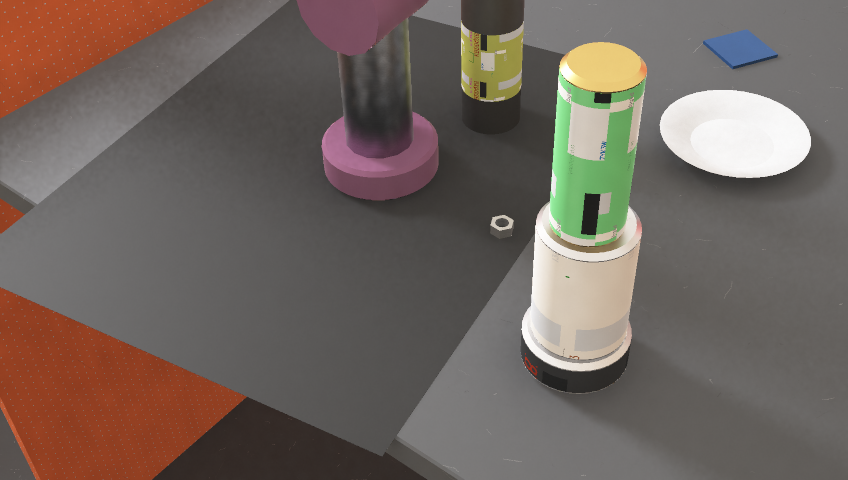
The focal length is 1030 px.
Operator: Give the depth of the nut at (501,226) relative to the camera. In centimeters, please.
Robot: 93.7 cm.
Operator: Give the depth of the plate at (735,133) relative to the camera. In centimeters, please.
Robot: 102.2 cm.
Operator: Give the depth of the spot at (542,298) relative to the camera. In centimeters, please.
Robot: 74.7 cm.
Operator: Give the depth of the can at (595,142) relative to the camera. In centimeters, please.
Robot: 63.6 cm.
